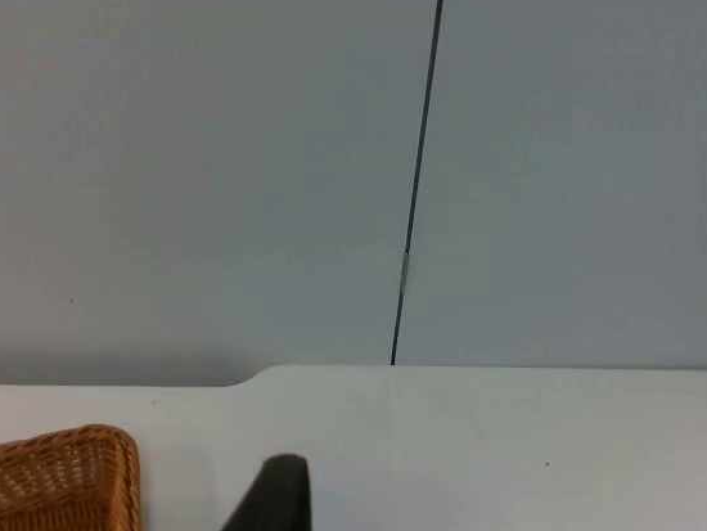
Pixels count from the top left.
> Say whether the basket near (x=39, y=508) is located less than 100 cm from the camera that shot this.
Yep.
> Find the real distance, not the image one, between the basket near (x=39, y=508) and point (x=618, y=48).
54.2 cm.
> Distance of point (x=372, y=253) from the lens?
65.9 cm.
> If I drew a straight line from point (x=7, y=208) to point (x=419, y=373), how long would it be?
38.9 cm.
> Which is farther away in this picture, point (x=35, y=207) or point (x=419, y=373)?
Point (x=419, y=373).
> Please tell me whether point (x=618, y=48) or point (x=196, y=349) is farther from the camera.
Point (x=196, y=349).
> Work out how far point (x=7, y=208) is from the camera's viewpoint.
61.7 cm.
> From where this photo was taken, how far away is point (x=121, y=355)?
73.7 cm.
